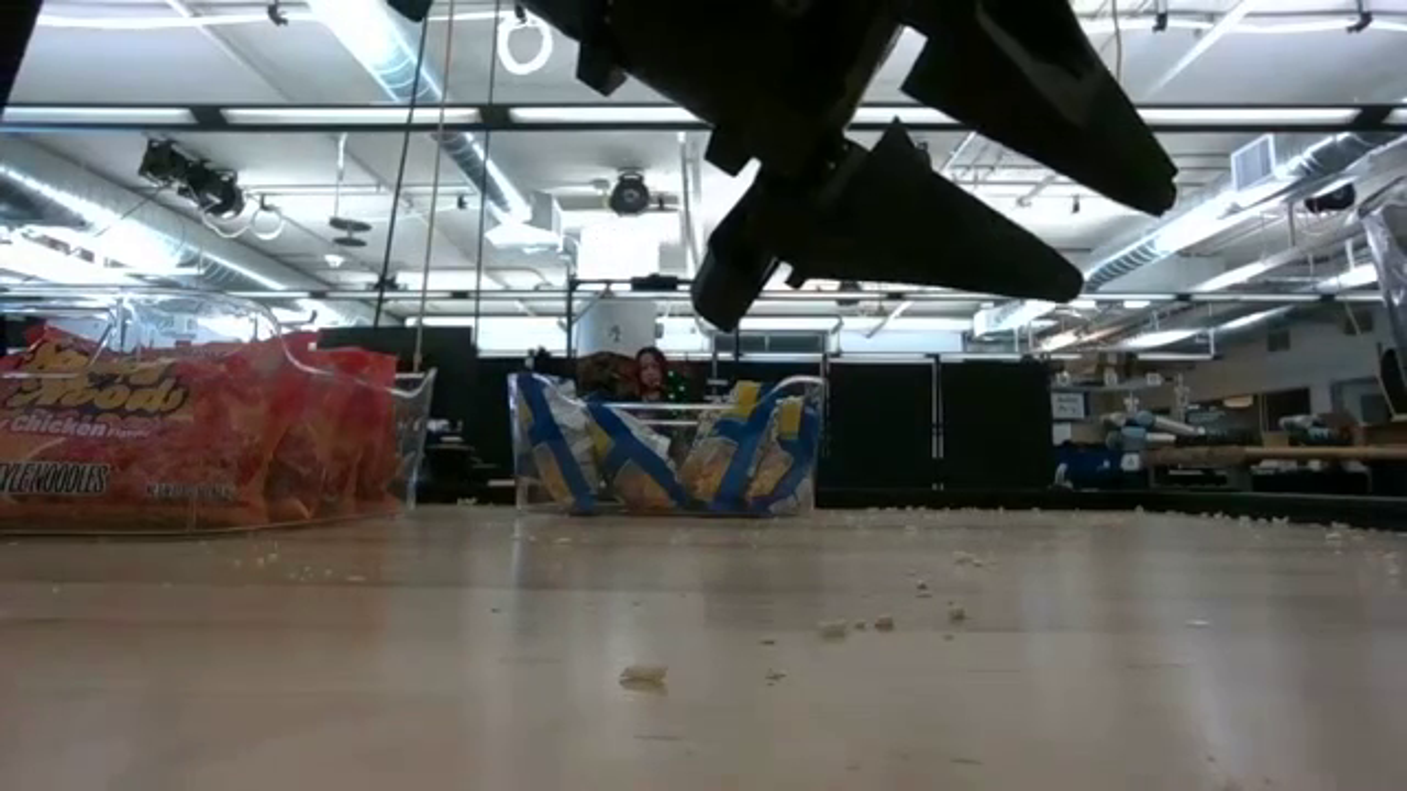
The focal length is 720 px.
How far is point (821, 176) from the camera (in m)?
0.204
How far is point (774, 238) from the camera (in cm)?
21.5
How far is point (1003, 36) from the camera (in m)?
0.145
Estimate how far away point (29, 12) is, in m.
0.350
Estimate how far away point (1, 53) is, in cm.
35.0
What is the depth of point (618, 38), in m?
0.179
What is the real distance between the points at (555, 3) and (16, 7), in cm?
34.8
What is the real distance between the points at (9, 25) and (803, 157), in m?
0.406
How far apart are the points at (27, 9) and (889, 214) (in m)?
0.432
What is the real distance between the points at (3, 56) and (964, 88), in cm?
45.8
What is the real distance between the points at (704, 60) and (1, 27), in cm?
39.3
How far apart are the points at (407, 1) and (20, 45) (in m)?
0.300
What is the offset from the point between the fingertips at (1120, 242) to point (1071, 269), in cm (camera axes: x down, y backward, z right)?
0.4, -1.5, -0.5
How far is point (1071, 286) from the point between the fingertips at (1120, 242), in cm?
1.7
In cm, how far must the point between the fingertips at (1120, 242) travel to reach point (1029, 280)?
2.3
